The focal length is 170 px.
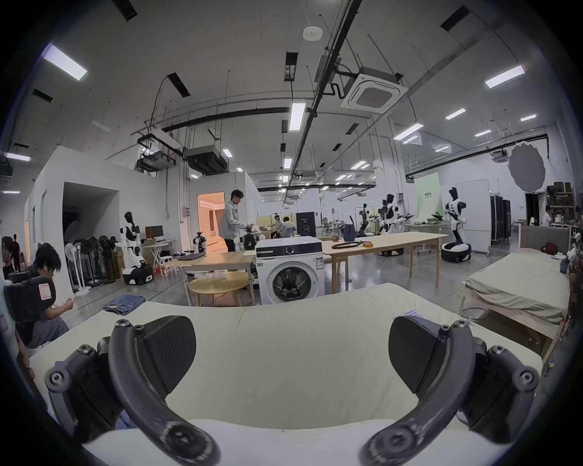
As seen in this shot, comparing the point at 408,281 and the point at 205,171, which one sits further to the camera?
the point at 205,171

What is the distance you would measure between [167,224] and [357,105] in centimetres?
659.2

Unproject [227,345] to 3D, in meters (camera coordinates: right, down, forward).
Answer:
(-0.259, 0.457, 0.576)

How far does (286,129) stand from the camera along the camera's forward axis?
6860mm

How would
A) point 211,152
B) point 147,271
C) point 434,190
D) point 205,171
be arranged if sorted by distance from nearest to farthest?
1. point 147,271
2. point 434,190
3. point 211,152
4. point 205,171

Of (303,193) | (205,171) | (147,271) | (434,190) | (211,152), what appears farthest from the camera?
(303,193)

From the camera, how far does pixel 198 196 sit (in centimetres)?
591.9

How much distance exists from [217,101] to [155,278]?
559.7cm

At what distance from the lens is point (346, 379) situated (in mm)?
378

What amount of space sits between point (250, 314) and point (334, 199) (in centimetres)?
834.6

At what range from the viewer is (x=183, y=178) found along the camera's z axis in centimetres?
543.7

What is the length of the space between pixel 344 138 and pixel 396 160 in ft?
10.593

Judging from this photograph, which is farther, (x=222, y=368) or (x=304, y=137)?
(x=304, y=137)

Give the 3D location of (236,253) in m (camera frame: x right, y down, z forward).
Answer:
(-0.606, 0.220, 1.841)

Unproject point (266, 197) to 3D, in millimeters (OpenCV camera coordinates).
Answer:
(-1250, -1743, 8329)

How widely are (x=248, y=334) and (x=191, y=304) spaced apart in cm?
145.5

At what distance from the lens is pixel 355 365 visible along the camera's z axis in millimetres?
428

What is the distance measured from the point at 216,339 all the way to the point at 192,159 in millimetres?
5613

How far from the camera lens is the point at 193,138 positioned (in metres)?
5.337

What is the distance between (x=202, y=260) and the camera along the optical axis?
1583 mm

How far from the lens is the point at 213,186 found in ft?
19.727

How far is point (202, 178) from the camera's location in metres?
5.916

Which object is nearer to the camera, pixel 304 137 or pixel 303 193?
pixel 304 137
